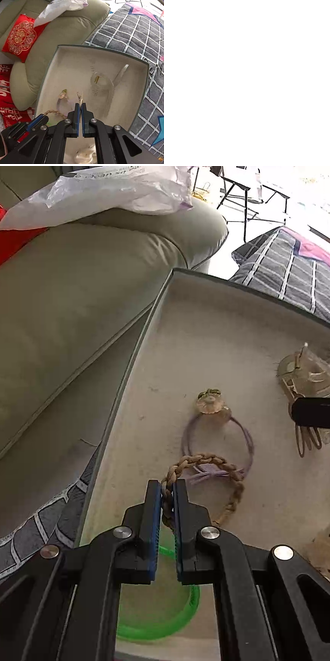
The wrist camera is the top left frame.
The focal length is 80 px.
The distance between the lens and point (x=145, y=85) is nine centimetres.
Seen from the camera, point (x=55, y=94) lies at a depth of nineteen centimetres.
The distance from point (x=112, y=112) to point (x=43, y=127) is twelve centimetres.
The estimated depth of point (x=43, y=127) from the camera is six centimetres.
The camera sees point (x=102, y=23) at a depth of eighteen centimetres.
